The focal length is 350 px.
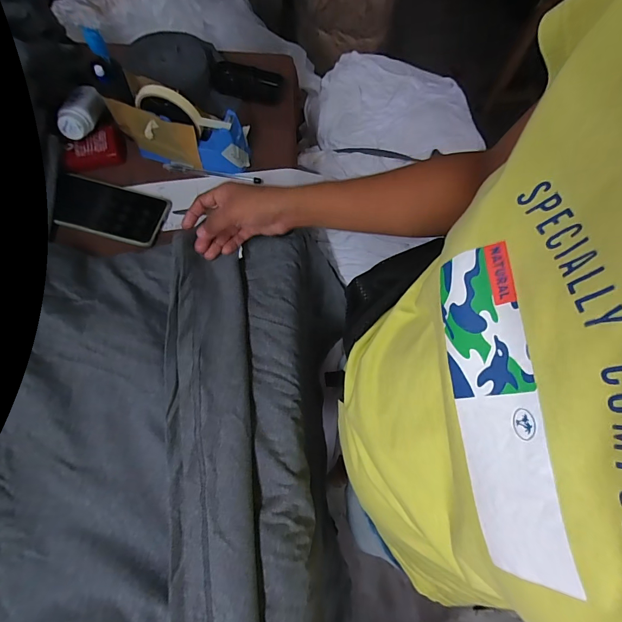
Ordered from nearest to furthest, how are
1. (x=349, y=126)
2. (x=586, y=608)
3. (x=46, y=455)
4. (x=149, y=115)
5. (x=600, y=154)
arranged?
1. (x=586, y=608)
2. (x=600, y=154)
3. (x=46, y=455)
4. (x=149, y=115)
5. (x=349, y=126)

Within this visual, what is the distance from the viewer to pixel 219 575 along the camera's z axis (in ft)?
1.074

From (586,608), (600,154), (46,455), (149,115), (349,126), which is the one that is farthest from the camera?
(349,126)

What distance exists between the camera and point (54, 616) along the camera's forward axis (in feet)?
1.019

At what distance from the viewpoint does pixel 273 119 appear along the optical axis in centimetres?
55.7

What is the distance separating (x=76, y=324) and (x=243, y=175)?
0.985 feet

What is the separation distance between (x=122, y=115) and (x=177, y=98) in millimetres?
92

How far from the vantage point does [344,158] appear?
70.4 cm

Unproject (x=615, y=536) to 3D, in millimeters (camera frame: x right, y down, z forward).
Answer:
(104, 77, 121)

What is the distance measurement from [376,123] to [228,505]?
2.332ft

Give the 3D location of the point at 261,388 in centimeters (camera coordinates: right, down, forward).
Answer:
(-5.9, 9.3, 42.2)

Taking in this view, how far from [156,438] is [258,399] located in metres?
0.118

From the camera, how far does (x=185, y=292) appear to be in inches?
16.38

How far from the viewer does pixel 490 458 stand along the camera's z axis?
164 mm

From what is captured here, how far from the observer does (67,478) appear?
1.186ft

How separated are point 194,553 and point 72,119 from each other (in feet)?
1.794

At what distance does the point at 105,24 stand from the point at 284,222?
2.057 feet

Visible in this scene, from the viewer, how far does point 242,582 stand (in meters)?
0.325

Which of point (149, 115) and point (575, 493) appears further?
point (149, 115)

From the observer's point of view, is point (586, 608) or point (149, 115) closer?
point (586, 608)

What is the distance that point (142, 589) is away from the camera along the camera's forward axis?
1.079 feet

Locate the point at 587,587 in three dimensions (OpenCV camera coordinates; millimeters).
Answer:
(98, 98, 126)
